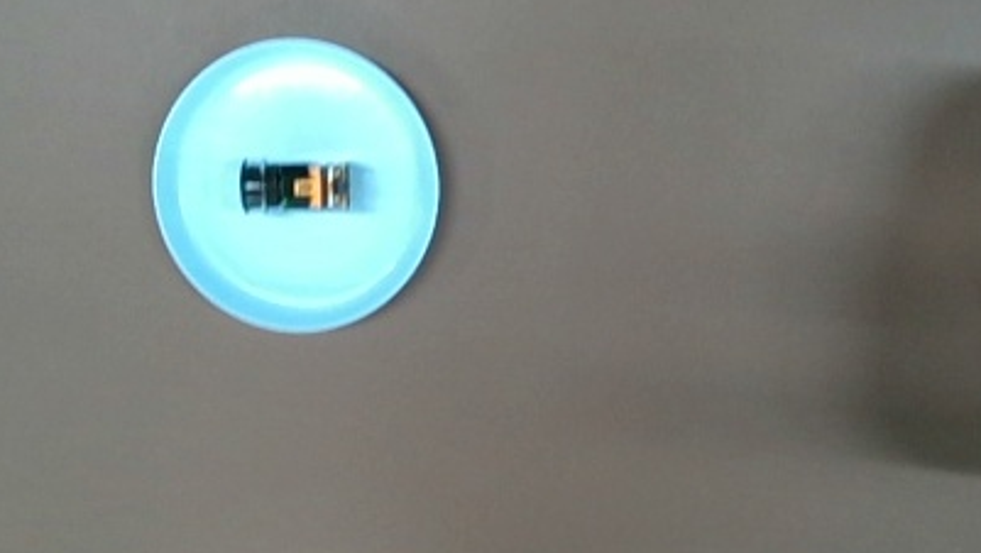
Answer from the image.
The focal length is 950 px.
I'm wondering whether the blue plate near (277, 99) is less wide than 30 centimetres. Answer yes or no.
Yes
